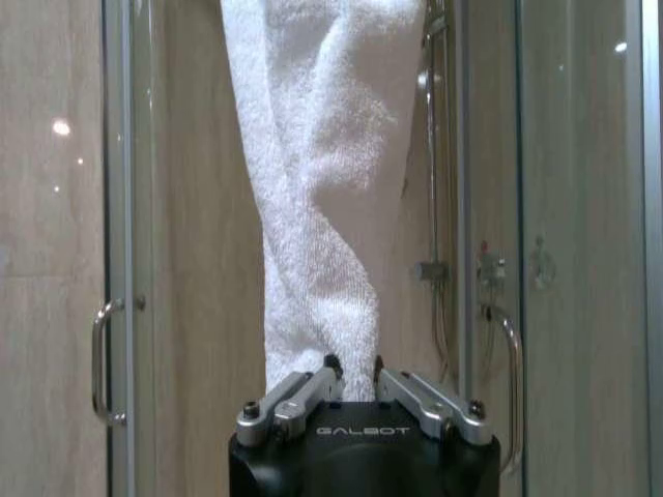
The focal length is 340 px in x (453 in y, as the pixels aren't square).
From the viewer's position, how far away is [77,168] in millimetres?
903

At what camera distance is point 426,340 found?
105.8cm

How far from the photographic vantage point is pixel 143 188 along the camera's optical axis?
0.598 metres

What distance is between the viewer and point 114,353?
0.589 meters

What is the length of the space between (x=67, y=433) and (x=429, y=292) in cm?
104.3

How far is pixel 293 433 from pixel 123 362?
58.9 cm

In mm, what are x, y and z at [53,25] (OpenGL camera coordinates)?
(-733, 451, -878)

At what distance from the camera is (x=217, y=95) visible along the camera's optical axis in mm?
938

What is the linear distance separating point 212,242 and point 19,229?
47.2cm

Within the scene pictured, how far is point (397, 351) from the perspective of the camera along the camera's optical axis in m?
1.145

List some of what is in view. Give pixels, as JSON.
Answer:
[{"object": "towel", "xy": [310, 187]}]

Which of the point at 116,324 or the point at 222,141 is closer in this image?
the point at 116,324

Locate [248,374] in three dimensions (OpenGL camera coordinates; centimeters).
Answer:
(-26.3, -27.5, -103.3)

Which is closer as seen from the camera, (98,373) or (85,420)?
(98,373)

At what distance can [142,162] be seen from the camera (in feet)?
1.957

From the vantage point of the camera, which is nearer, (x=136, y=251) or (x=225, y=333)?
(x=136, y=251)

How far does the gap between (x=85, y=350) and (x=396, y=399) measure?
99.2 centimetres

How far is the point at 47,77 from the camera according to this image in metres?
0.876
